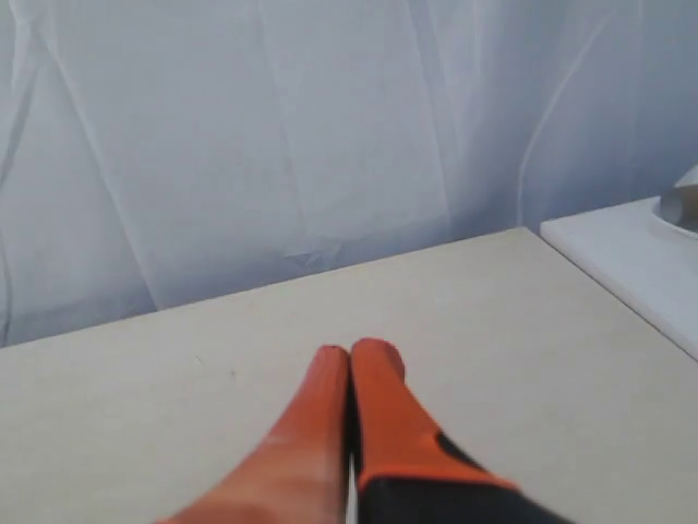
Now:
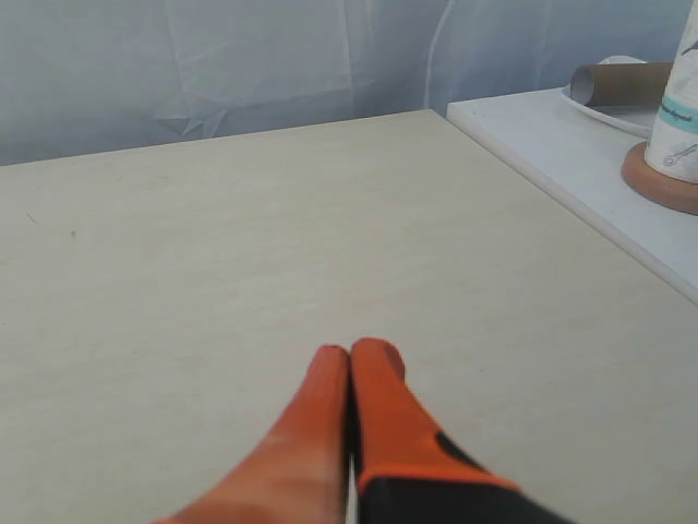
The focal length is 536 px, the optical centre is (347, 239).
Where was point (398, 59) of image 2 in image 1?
[489, 185]
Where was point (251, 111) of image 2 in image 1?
[362, 241]
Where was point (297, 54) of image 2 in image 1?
[399, 192]
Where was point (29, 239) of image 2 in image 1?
[200, 379]
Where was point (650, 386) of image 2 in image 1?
out of view
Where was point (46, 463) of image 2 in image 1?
out of view
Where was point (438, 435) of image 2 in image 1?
on the gripper
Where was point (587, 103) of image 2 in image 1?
[678, 222]
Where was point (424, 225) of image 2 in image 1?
[527, 357]
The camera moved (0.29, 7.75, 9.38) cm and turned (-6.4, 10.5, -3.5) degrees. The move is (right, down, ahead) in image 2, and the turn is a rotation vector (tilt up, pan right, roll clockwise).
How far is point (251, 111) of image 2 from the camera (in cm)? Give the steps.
Same point in image 1: (362, 241)
Lens distortion: small
With the camera's turn undone = (362, 241) rotated by (6.4, -10.5, 3.5) degrees = (265, 178)
Parallax in y = 178 - 111 = 67 px
Pixels from centre = 178 - 239 = -61 px
Depth = (focal length * move down - pixels from centre * move ahead) / parallax = (536 * 7.75 - (-61) * 9.38) / 67 = (4154 - (-572.18)) / 67 = 4726.18 / 67 = 70.5 cm
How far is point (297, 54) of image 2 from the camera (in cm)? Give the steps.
Same point in image 1: (399, 192)
Lens distortion: small
With the camera's turn undone = (399, 192) rotated by (6.4, -10.5, 3.5) degrees = (305, 131)
Parallax in y = 131 - 54 = 77 px
Pixels from centre = 131 - 239 = -108 px
Depth = (focal length * move down - pixels from centre * move ahead) / parallax = (536 * 7.75 - (-108) * 9.38) / 77 = (4154 - (-1013.04)) / 77 = 5167.04 / 77 = 67.1 cm
